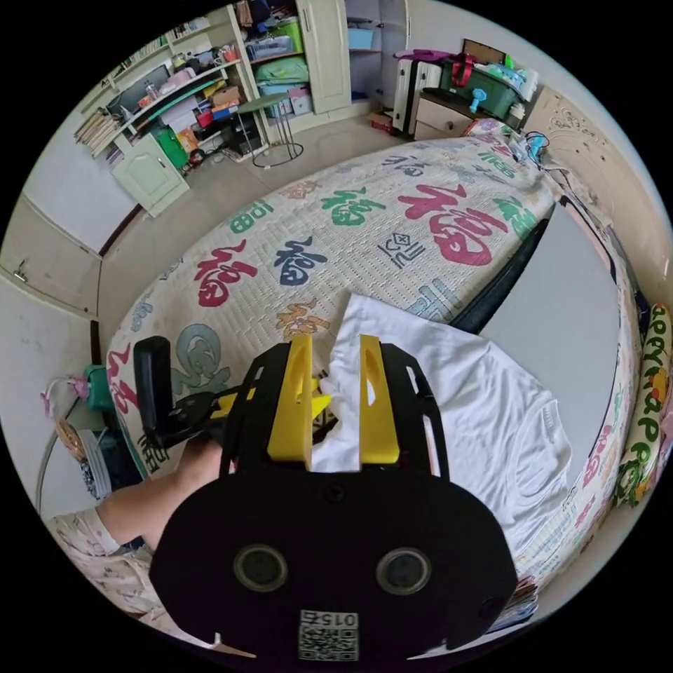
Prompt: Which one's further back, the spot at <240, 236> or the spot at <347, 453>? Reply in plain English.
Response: That would be the spot at <240, 236>.

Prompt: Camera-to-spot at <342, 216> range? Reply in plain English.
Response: Estimated at 339 mm.

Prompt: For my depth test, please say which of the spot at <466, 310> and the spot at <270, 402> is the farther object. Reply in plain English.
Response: It would be the spot at <466, 310>.

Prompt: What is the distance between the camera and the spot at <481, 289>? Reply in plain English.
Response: Depth: 284 mm.

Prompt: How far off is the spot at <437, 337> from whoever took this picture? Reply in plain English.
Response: Somewhere near 263 mm.

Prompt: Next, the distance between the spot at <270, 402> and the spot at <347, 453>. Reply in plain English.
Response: My estimate is 206 mm.

